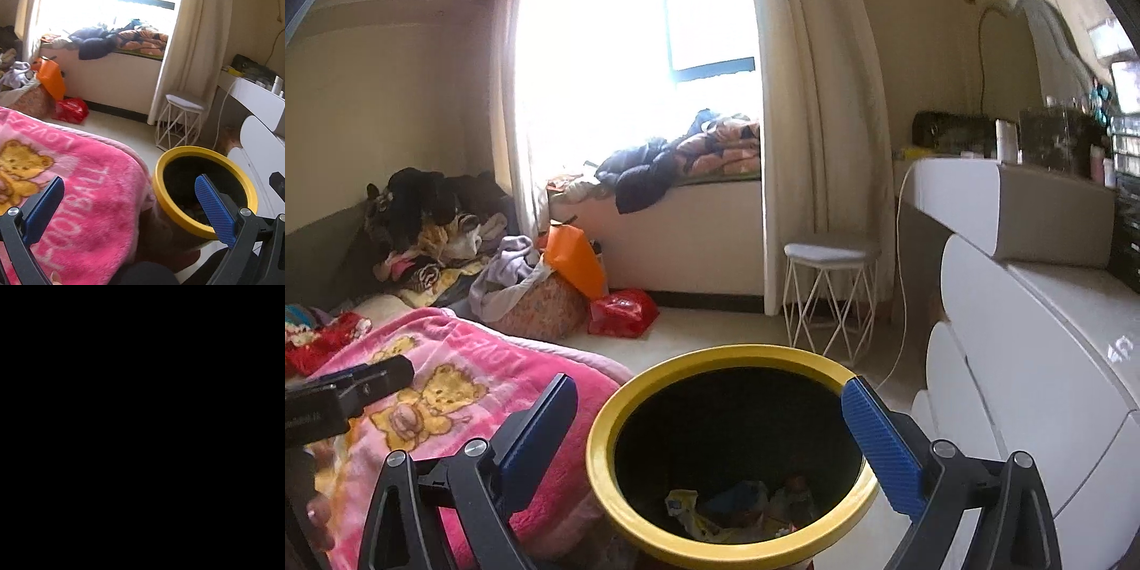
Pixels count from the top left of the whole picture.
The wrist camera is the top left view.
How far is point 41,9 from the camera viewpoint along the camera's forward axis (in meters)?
1.036

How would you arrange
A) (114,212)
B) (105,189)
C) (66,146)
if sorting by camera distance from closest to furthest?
(114,212)
(105,189)
(66,146)

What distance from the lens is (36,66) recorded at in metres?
1.184

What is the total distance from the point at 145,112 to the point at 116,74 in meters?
0.483

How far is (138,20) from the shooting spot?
1220 millimetres

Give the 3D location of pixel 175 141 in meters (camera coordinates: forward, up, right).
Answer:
(1.430, 0.007, 0.295)

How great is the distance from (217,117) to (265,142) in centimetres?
91.9

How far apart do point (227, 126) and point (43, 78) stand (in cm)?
178.0

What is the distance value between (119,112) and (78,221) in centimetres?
148.4

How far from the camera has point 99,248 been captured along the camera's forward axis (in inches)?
7.98

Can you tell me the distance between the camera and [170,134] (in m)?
1.526

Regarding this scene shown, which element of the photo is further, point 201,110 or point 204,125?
point 204,125

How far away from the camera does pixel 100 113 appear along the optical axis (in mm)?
1650

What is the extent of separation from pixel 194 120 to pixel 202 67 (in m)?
0.468

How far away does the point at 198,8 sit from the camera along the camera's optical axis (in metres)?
0.909

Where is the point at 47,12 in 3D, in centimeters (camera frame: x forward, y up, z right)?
(115.8, 152.4, -107.6)

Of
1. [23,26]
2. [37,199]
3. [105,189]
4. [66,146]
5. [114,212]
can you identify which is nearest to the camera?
[37,199]

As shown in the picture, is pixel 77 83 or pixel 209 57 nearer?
pixel 209 57

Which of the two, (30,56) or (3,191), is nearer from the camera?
(3,191)

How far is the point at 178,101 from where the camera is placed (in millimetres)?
1092

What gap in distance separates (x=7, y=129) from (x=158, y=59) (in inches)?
51.60

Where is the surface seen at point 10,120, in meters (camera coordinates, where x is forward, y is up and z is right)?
(0.345, 0.058, -0.377)

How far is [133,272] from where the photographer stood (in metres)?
0.190
